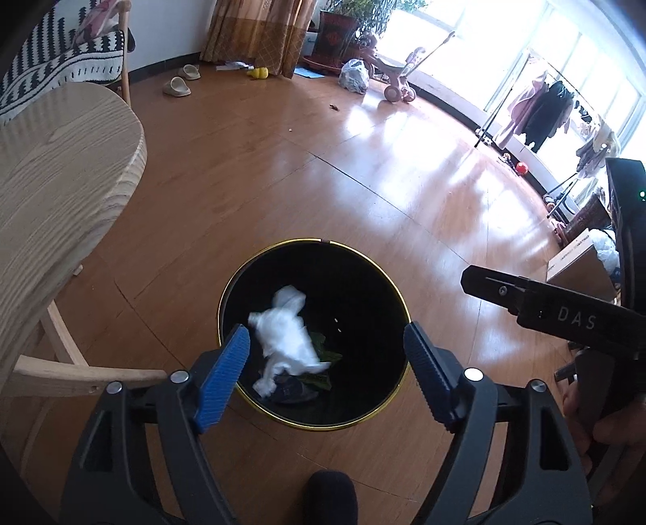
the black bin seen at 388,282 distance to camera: 35cm.
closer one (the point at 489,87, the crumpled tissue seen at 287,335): The crumpled tissue seen at 287,335.
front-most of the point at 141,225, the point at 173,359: The point at 173,359.
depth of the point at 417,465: 43cm.
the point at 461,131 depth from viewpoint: 205cm.
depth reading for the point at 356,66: 151cm.
